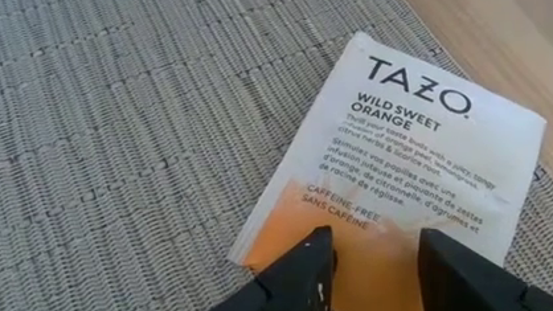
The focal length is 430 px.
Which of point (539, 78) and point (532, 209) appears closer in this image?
point (532, 209)

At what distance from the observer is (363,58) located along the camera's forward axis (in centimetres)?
12.2

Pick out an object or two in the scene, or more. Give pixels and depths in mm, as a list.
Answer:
- tea sachet (409, 159): 108 mm

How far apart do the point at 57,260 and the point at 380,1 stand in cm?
12.4

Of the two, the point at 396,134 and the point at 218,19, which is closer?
the point at 396,134

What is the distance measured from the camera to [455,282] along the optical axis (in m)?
0.073

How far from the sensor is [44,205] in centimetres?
11.1

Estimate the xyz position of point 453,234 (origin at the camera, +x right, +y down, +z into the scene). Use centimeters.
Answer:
(4.3, 1.9, 9.9)

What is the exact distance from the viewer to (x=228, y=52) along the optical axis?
135 mm

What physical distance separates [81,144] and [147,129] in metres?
0.017

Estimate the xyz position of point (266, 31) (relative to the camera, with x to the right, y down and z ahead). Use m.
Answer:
(-0.003, -0.039, 0.139)

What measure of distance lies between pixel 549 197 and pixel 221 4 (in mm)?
117

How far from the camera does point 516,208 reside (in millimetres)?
102

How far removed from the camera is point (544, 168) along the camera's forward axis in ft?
0.384

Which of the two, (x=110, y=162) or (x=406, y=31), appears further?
(x=406, y=31)

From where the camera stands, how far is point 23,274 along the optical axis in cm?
10.4

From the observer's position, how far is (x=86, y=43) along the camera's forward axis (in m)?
0.136
